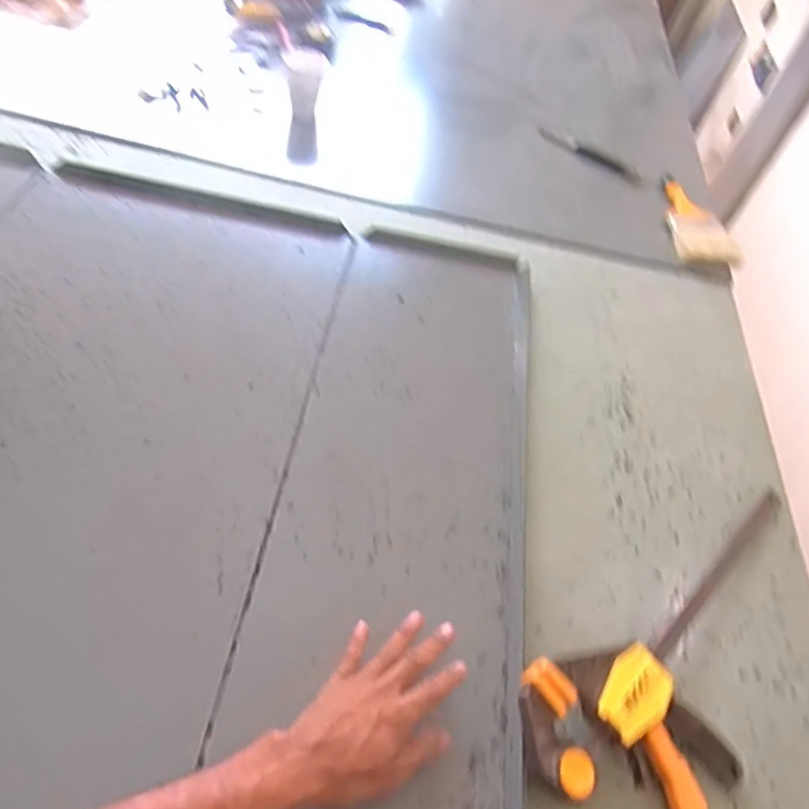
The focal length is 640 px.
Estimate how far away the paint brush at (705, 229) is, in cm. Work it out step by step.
Opposite edges: (662, 182), (742, 262)
True size across the view ≈ 18.9 cm
Apparent size = √((742 - 662)² + (262 - 182)²) = 113 px
Distance = focal length · true size / apparent size = 640 · 18.9 / 113 = 107.0 cm
